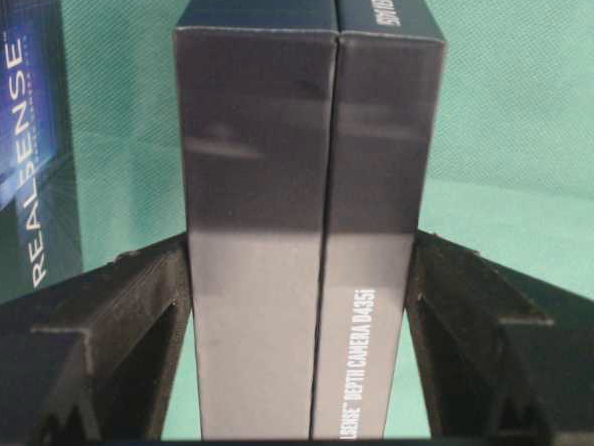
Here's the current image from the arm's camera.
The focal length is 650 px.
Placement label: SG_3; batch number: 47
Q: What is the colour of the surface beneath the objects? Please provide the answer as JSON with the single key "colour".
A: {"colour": "green"}
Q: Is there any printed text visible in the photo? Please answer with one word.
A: Yes
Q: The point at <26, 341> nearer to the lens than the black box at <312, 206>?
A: Yes.
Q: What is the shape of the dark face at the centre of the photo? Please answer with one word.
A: Rectangular
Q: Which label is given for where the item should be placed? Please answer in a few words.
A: The label is SG_3.
